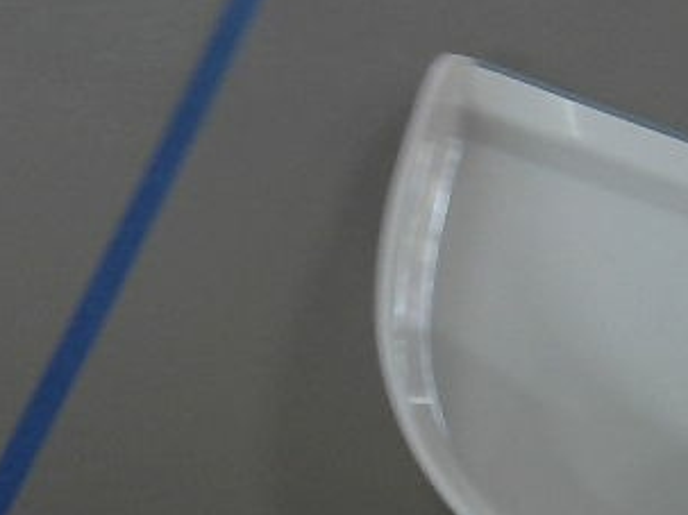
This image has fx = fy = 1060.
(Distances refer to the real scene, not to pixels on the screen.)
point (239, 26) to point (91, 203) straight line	7.4 cm
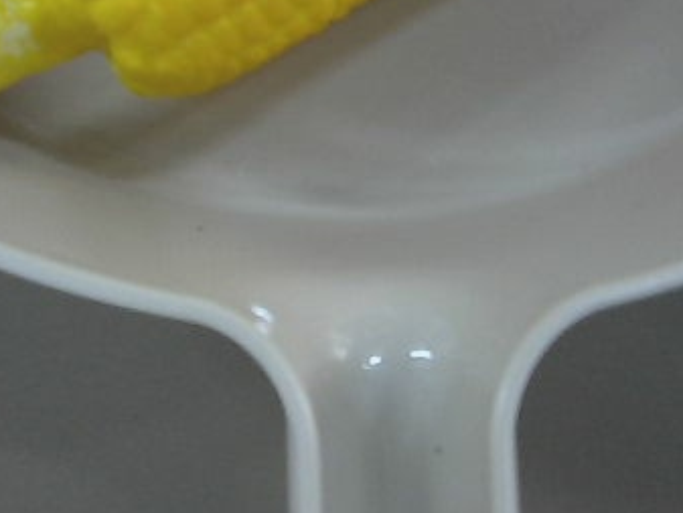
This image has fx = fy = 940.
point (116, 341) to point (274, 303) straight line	9.2 cm
